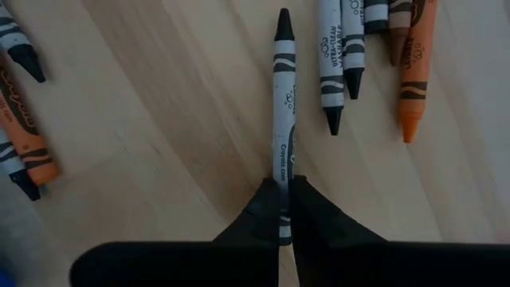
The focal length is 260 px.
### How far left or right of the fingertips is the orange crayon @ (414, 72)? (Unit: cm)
4.6 cm to the right

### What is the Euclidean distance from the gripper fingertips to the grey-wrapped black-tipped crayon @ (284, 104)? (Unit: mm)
37 mm

